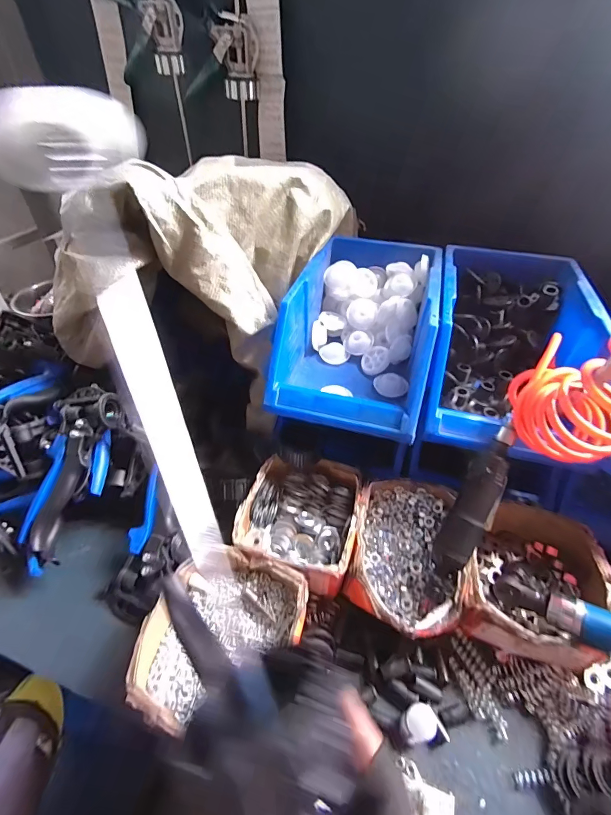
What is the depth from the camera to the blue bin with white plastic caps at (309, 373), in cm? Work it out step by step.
Opposite edges: (375, 240), (335, 429)
Actual size across the view ≈ 28.9 cm
Size in pixels = √((375 - 335)² + (429 - 240)²) = 193 px
Focal length ≈ 370 px
Distance from the camera = focal length · actual size / size in pixels = 370 · 28.9 / 193 = 55.4 cm
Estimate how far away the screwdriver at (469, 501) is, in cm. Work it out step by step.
Opposite edges: (511, 429), (440, 577)
Actual size across the view ≈ 18.9 cm
Size in pixels = √((511 - 440)² + (577 - 429)²) = 164 px
Distance from the camera = focal length · actual size / size in pixels = 370 · 18.9 / 164 = 42.6 cm
